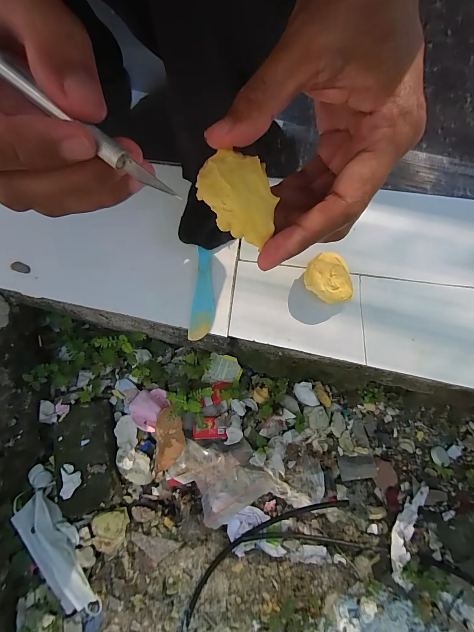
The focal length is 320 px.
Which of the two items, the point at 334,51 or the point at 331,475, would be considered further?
the point at 331,475

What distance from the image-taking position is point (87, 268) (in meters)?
0.42

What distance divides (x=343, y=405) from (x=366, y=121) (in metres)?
0.49

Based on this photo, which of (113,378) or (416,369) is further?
(113,378)

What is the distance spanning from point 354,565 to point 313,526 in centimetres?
8.5

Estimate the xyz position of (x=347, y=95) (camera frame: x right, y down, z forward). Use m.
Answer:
(0.048, -0.096, 0.137)

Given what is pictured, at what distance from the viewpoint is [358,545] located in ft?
1.67

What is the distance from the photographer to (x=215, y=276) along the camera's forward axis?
0.42 m

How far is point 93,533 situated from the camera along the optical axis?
0.47 m

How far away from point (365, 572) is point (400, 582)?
2.09 inches

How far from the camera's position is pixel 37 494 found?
1.529ft

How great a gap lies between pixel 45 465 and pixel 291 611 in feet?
1.44

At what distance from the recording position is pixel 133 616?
1.610 ft

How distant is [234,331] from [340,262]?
0.16 metres

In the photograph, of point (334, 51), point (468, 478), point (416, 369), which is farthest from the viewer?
point (468, 478)

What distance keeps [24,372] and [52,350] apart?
3.07 inches

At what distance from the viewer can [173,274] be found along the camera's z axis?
41.7 cm

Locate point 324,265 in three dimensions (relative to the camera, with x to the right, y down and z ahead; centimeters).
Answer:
(10.8, -6.3, 39.0)

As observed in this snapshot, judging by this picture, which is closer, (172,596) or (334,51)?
(334,51)

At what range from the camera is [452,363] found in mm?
391

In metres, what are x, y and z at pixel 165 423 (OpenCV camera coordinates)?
(-0.111, 0.166, 0.488)

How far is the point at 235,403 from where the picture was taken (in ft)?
1.71

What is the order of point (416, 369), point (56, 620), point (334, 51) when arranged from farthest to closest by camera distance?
point (56, 620) → point (416, 369) → point (334, 51)
